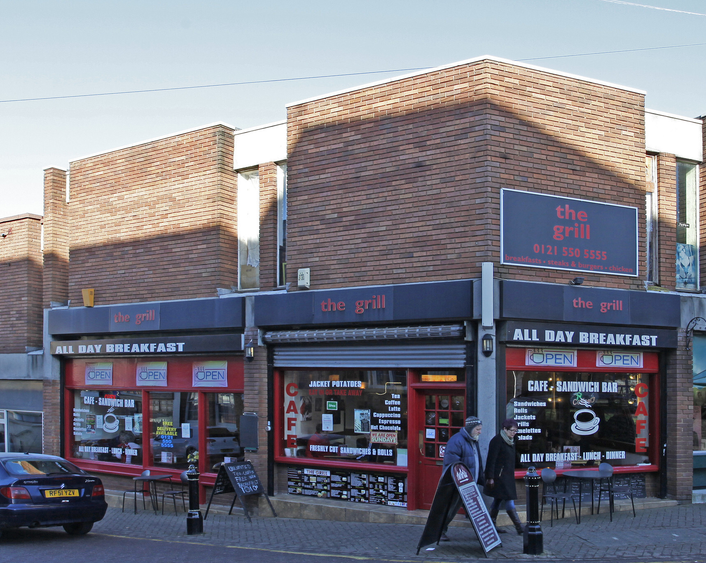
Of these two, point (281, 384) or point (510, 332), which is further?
point (281, 384)

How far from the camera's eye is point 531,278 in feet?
41.5

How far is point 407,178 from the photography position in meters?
13.3

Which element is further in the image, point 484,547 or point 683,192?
point 683,192

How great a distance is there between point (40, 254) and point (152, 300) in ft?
16.2

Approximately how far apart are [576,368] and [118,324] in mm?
9227

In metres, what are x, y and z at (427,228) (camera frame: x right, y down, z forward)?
(1.17, -0.83, 12.96)

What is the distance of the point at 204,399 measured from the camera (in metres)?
16.0

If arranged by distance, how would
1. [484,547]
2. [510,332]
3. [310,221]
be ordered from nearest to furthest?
[484,547] < [510,332] < [310,221]

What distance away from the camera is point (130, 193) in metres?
17.4

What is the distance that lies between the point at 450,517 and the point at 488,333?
9.21 feet

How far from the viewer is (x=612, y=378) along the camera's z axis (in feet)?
44.6

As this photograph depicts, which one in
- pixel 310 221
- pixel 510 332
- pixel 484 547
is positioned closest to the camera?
pixel 484 547

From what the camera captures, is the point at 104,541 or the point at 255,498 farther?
the point at 255,498

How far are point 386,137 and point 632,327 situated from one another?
5.07 meters

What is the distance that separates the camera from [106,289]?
58.1 ft

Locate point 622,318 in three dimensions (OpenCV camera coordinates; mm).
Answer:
(4315, 593, 13202)

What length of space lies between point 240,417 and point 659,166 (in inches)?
343

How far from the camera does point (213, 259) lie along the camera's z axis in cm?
1590

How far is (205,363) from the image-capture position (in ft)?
52.6

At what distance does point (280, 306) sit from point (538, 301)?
14.8ft

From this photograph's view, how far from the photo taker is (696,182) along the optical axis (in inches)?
590

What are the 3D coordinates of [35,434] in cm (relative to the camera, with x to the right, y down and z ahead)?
(-751, 361, 1976)
